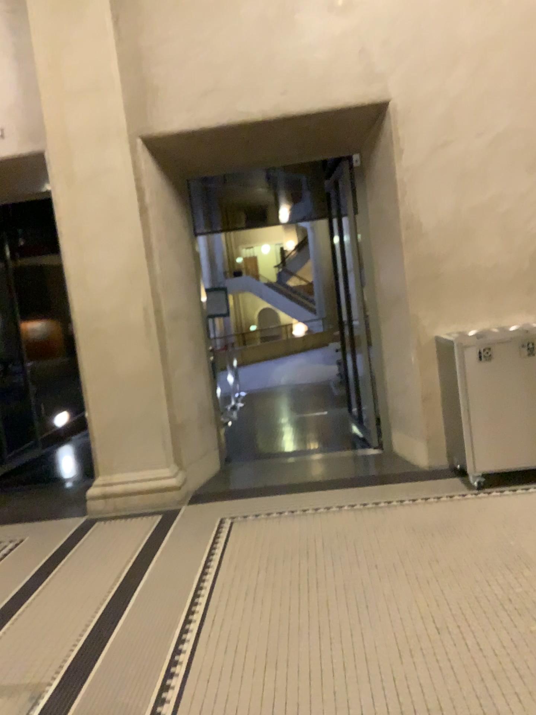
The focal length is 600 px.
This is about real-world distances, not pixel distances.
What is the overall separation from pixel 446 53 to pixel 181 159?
210 cm

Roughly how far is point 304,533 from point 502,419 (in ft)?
4.89

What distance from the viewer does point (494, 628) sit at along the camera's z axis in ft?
7.99

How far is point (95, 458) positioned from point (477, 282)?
3165 mm

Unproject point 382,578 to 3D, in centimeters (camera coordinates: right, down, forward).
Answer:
(57, 113, 295)

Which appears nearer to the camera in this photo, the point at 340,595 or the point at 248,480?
the point at 340,595

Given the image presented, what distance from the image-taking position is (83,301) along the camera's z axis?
173 inches

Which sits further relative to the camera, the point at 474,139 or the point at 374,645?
the point at 474,139

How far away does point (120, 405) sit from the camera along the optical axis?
4.48 meters

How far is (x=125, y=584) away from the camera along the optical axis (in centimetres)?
321

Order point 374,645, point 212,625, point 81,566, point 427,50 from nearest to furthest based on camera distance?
1. point 374,645
2. point 212,625
3. point 81,566
4. point 427,50

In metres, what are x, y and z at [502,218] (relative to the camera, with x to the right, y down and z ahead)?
(1.71, -0.96, 4.34)

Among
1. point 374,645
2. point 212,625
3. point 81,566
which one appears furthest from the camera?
point 81,566

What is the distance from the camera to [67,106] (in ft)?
14.1

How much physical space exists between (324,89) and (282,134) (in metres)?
0.43

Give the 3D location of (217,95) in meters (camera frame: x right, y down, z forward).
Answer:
(-0.36, -1.87, 4.39)

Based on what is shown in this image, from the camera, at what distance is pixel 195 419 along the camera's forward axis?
16.2 ft

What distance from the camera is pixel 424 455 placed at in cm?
466

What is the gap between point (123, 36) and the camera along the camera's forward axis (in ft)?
14.3

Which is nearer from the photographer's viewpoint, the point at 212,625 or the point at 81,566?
the point at 212,625

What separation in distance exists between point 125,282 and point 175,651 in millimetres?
2664

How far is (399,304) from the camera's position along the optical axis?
462 cm

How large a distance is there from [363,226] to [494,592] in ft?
10.2
